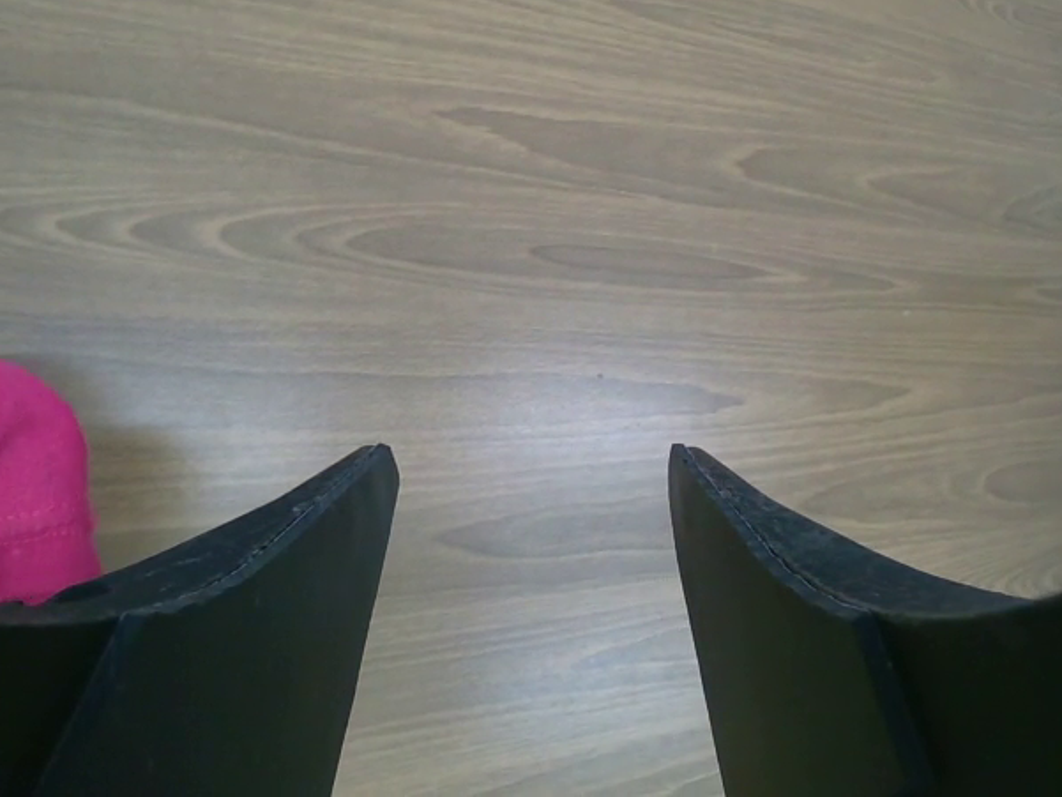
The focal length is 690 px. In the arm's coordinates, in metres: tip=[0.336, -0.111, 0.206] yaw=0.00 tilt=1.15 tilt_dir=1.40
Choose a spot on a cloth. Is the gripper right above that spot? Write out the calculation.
Cloth: at (41, 522)
Going straight down, the gripper lands at: (400, 504)
Gap right in the picture ≈ -0.107 m
Gap up in the picture ≈ -0.012 m
Picture right, in the arm's axes = (cos(yaw), sin(yaw)) = (cos(0.00), sin(0.00)) = (1.000, 0.000)
Picture up, in the arm's axes = (-sin(yaw), cos(yaw)) = (0.000, 1.000)
Move = gap right × picture right + gap up × picture up = -0.107 × (1.000, 0.000) + (-0.012) × (0.000, 1.000) = (-0.107, -0.012) m
Goal = tip + move = (0.336, -0.111) + (-0.107, -0.012) = (0.229, -0.123) m
Distance to move = √((-0.107)² + (-0.012)²) = 0.108 m
Lined up (within 0.02 m)? 0.108 ≥ 0.02, so no
